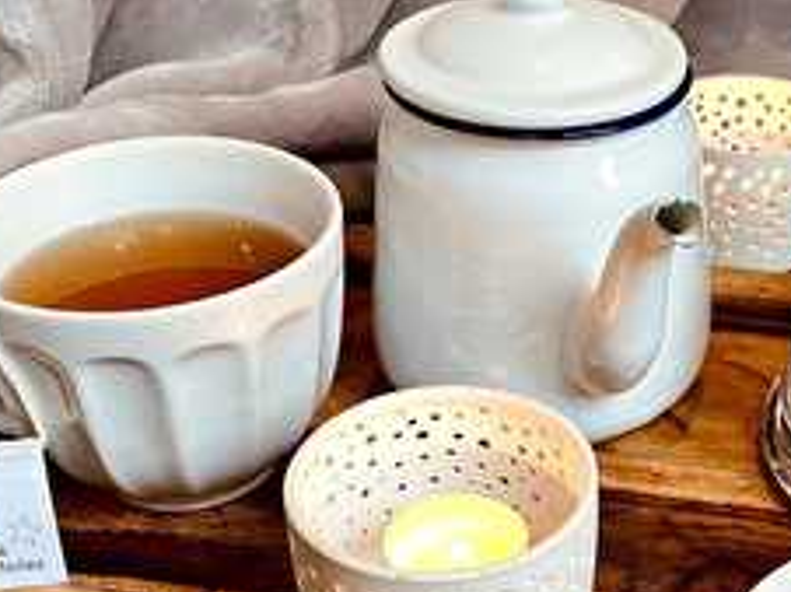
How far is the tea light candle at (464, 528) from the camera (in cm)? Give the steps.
Edges: (381, 533), (529, 533)
True size ≈ 4.3 cm
Size in pixels = 529 − 381 = 148 px
Focal length ≈ 1730 px
Depth = focal length × true size ÷ size in pixels = 1730 × 4.3 ÷ 148 = 50.3 cm
